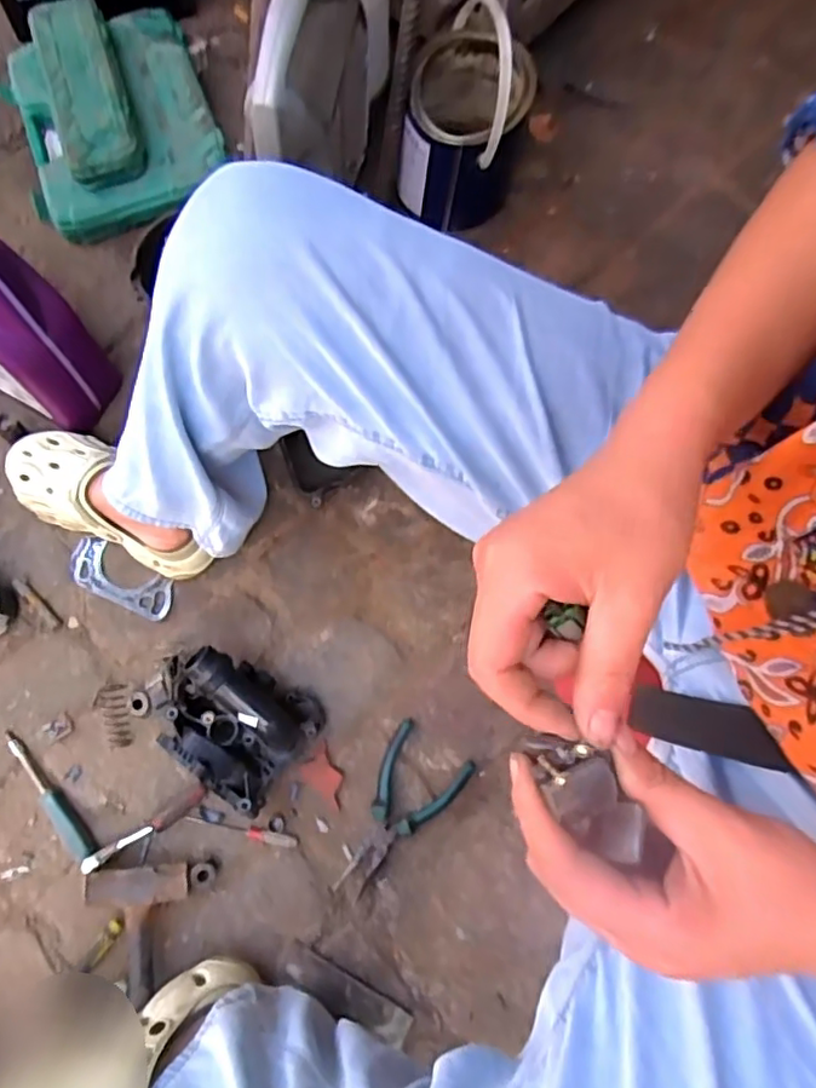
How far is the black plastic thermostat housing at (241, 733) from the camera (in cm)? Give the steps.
Edge pixels: (167, 660), (297, 760)
Actual size ≈ 16.9 cm
Size in the image = √((297 − 167)² + (760 − 660)²) = 164 px
Focal length ≈ 690 px
Distance = focal length × actual size / size in the image = 690 × 16.9 / 164 = 71.1 cm
